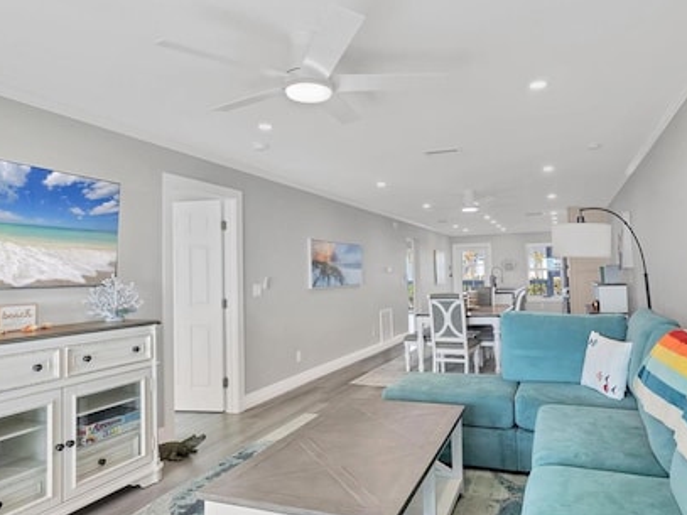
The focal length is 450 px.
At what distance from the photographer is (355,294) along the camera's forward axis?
6790 mm

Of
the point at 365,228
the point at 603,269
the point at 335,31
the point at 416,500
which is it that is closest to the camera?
the point at 335,31

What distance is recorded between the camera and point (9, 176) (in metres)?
2.75

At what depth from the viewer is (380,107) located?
3.03 meters

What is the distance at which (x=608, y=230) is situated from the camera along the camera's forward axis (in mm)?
3883

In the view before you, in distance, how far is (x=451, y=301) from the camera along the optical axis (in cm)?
486

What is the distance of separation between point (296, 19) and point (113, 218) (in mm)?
2009

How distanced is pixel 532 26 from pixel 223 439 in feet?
11.4

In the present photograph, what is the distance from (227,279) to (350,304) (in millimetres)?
2548

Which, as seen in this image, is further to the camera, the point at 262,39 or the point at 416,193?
the point at 416,193

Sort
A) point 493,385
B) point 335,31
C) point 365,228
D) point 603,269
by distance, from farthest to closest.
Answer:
point 365,228 > point 603,269 > point 493,385 > point 335,31

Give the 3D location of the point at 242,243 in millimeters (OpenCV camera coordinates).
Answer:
(-962, -116, 4472)

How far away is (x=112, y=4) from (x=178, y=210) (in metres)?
2.74

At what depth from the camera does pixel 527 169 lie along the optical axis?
4747mm

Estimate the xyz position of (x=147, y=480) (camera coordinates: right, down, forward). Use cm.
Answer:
(-123, 142, 287)

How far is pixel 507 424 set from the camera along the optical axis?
2678mm

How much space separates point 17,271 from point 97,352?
0.65 metres

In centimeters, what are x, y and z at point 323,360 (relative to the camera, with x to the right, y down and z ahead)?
(-24, 136, 581)

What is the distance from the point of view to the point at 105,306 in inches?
119

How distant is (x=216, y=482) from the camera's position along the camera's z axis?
5.43 feet

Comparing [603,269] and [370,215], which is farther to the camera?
[370,215]

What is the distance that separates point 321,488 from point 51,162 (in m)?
2.63

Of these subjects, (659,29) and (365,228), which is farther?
(365,228)
